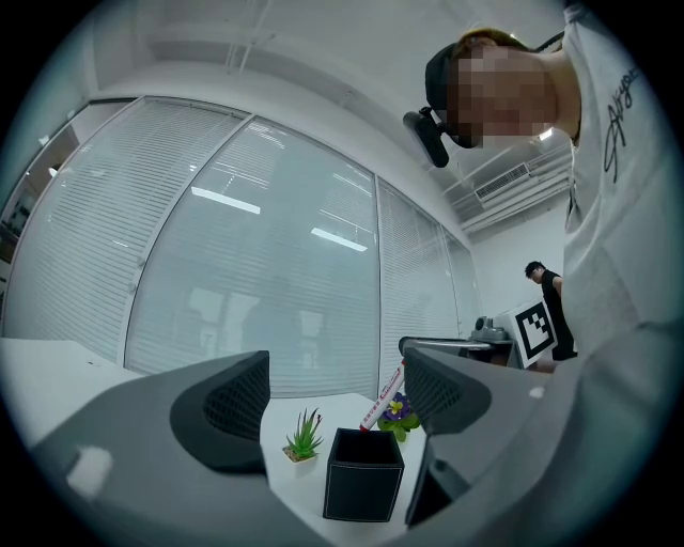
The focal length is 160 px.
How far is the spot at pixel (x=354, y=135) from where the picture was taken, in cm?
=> Around 135 cm
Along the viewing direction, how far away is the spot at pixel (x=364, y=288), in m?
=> Around 0.85 m
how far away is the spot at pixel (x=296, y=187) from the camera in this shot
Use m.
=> Around 0.80 m
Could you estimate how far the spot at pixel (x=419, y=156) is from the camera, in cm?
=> Around 201 cm
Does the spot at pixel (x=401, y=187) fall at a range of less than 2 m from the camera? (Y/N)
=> Y
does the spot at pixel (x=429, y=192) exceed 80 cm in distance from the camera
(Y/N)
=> Y
